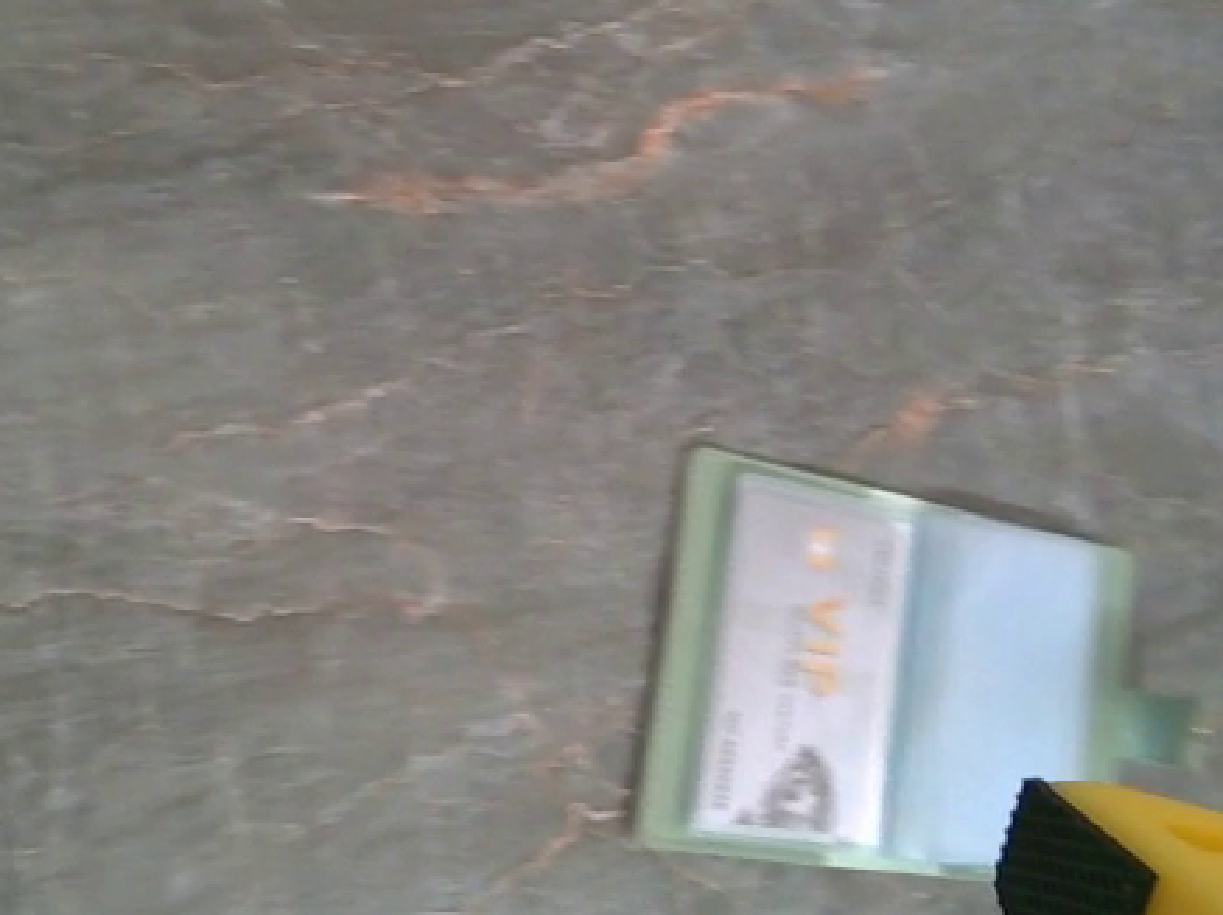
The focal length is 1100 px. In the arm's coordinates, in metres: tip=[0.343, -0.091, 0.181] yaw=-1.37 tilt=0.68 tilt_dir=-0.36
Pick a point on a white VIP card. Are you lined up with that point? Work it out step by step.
White VIP card: at (815, 561)
Spot straight below the gripper: (200, 658)
Gap right in the picture ~ 0.164 m
Gap up in the picture ~ 0.019 m
Picture right, in the arm's axes = (cos(yaw), sin(yaw)) = (cos(-1.37), sin(-1.37)) = (0.199, -0.980)
Picture up, in the arm's axes = (-sin(yaw), cos(yaw)) = (0.980, 0.199)
Move = gap right * picture right + gap up * picture up = 0.164 * (0.199, -0.980) + 0.019 * (0.980, 0.199) = (0.051, -0.157) m
Goal = tip + move = (0.343, -0.091) + (0.051, -0.157) = (0.394, -0.248) m
Distance to move = sqrt(0.051**2 + (-0.157)**2) = 0.165 m
Lined up (within 0.02 m)? 0.165 >= 0.02, so no
